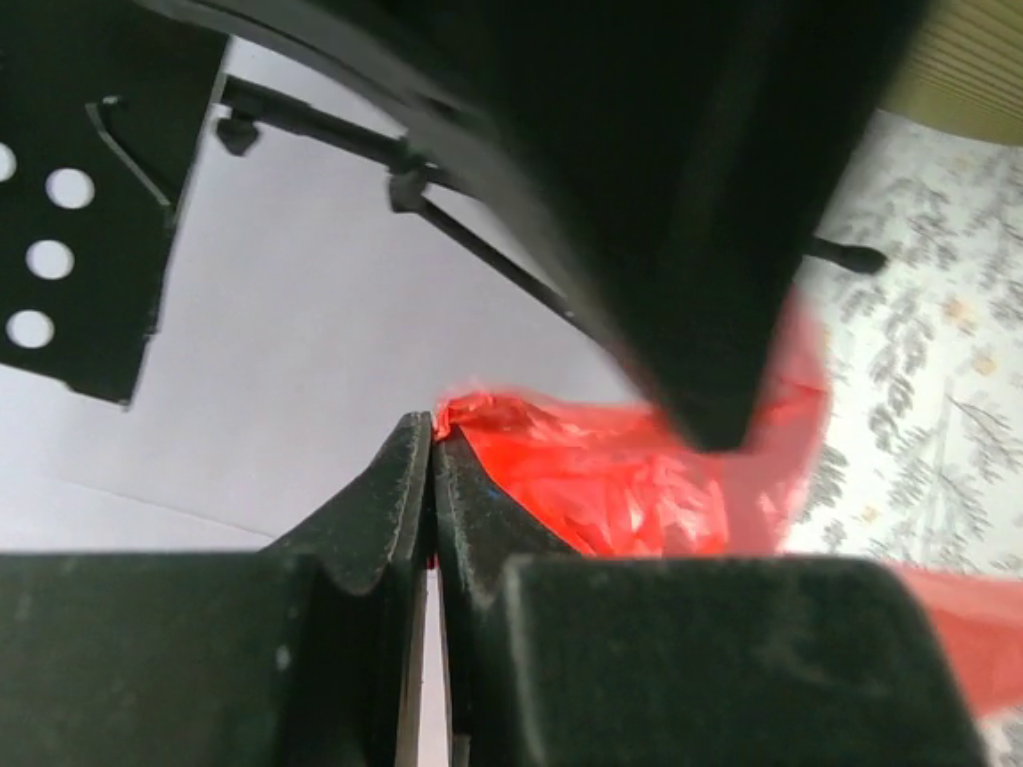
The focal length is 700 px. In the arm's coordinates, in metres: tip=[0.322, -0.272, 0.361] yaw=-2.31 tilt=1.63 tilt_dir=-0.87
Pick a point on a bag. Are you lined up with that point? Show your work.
Bag: at (605, 474)
Where the gripper would land if lowered straight down: (540, 463)
Error right in the picture: about -0.001 m
Error up in the picture: about 0.004 m
Picture right, in the arm's axes = (cos(yaw), sin(yaw)) = (cos(-2.31), sin(-2.31)) = (-0.674, -0.739)
Picture up, in the arm's axes = (-sin(yaw), cos(yaw)) = (0.739, -0.674)
Move = error right * picture right + error up * picture up = -0.001 * (-0.674, -0.739) + 0.004 * (0.739, -0.674) = (0.004, -0.002) m
Target = tip + move = (0.322, -0.272) + (0.004, -0.002) = (0.326, -0.274) m
Length of the move = sqrt(0.004^2 + (-0.002)^2) = 0.004 m
Lined up (within 0.02 m)? 0.004 < 0.02, so yes
